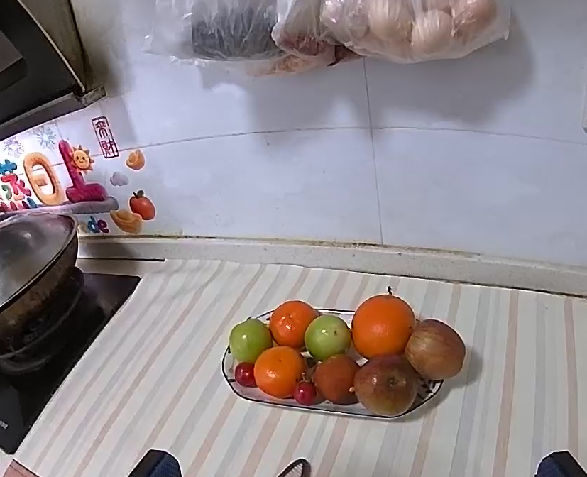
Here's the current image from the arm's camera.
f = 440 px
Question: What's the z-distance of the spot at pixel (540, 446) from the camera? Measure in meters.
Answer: 0.375 m.

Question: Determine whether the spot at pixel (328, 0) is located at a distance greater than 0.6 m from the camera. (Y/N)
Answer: N.

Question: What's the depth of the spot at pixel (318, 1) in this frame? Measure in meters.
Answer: 0.397 m.

